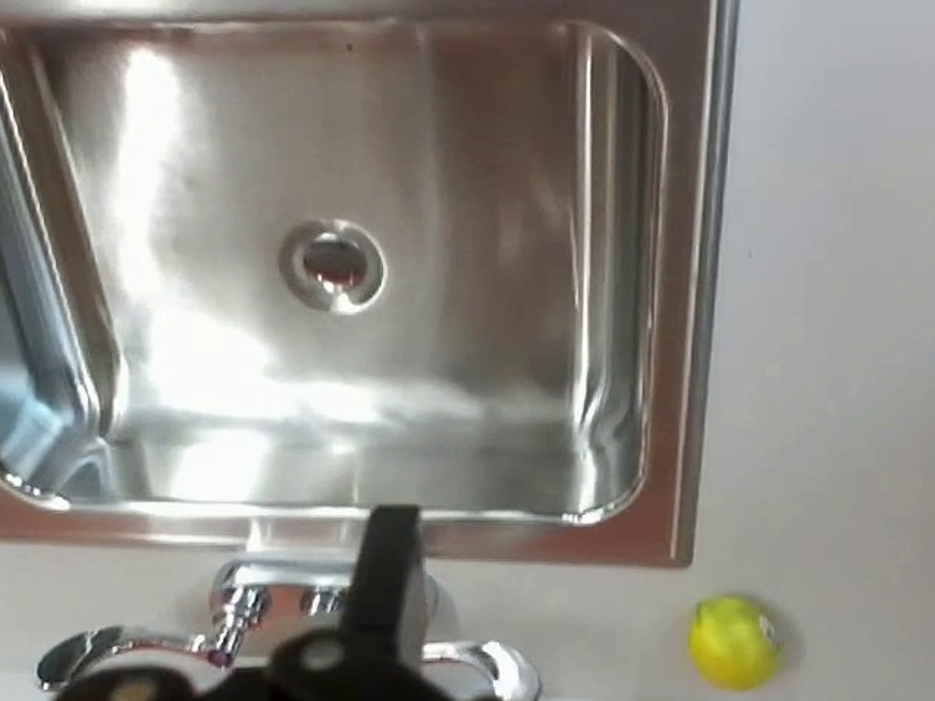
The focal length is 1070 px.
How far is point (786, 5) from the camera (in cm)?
49.4
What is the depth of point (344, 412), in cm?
73.6
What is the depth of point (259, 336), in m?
0.72
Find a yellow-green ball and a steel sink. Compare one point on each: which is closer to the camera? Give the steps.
Yellow-green ball: at (734, 644), depth: about 65.8 cm
Steel sink: at (712, 273), depth: about 57.0 cm
Depths: 57.0 < 65.8
Closer to the camera: steel sink
